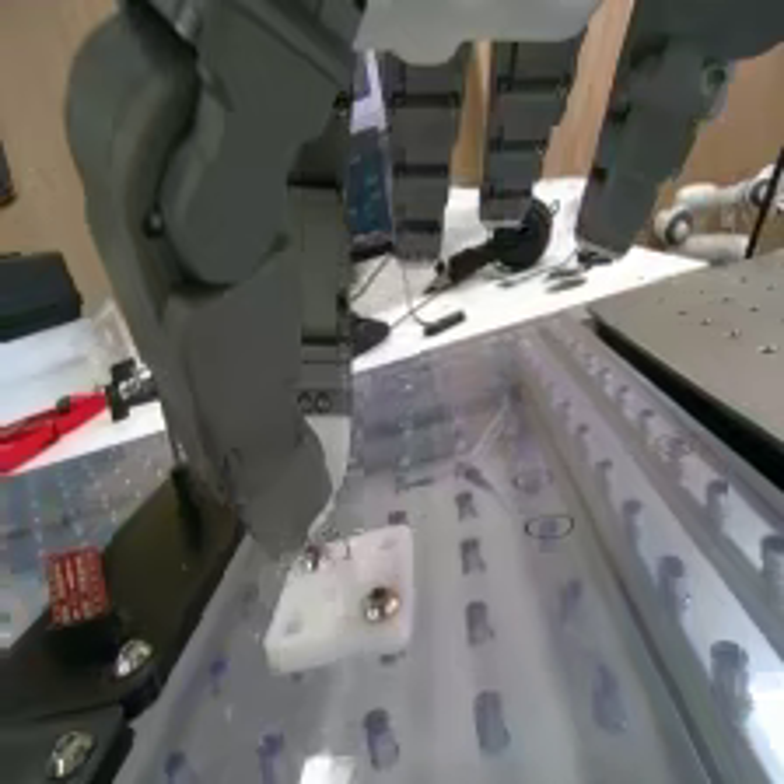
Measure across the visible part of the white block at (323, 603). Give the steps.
Actual span ≈ 4.1 cm
Edges: (274, 614), (414, 583)
Span in the image = √((414 - 274)² + (614 - 583)²) = 143 px
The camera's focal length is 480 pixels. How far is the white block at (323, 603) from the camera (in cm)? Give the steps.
Distance from the camera = focal length × actual span / span in the image = 480 × 4.1 / 143 = 13.8 cm
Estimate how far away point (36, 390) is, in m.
1.13
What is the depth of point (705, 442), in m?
0.16
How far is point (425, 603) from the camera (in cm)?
13.6
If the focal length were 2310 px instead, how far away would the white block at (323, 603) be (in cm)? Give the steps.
Distance from the camera = focal length × actual span / span in the image = 2310 × 4.1 / 143 = 66.2 cm
